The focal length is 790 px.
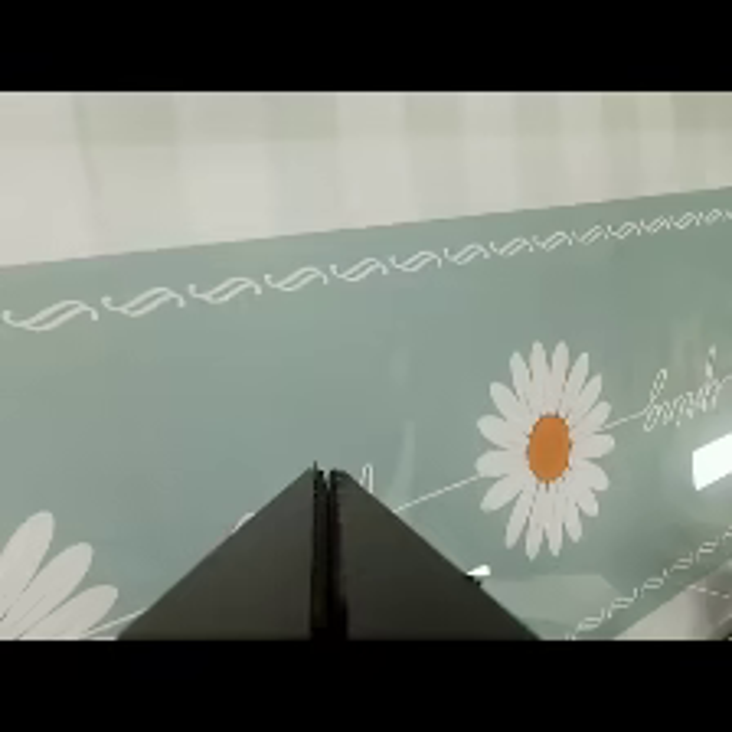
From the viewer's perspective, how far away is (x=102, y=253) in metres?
0.282

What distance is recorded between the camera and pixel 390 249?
0.364 metres

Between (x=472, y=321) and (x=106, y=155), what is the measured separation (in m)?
0.197

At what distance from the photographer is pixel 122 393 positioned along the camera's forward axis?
0.287 meters

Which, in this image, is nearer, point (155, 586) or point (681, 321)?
point (155, 586)

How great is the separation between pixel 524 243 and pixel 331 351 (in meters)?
0.141

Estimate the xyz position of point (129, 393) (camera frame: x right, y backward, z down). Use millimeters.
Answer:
(-78, -288, 6)

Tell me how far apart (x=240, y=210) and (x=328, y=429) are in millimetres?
100

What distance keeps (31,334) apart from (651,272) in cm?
38.0

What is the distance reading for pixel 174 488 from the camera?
300 mm

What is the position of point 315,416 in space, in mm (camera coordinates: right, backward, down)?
(-11, -339, 16)

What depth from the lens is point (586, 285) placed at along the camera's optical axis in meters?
0.454

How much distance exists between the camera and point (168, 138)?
29.6 centimetres

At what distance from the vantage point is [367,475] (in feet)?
1.174

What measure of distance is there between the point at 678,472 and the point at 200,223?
37.0cm

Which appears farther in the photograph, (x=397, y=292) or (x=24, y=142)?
(x=397, y=292)

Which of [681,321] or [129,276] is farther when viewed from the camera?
[681,321]

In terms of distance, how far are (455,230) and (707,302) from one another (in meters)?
0.242

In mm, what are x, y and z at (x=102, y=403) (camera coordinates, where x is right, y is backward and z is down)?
(-86, -282, 9)

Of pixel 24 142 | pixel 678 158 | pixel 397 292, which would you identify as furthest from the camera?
pixel 678 158

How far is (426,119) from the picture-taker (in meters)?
0.375

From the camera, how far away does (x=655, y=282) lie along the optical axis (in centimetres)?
49.7

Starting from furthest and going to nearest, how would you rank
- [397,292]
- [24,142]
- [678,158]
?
[678,158] → [397,292] → [24,142]
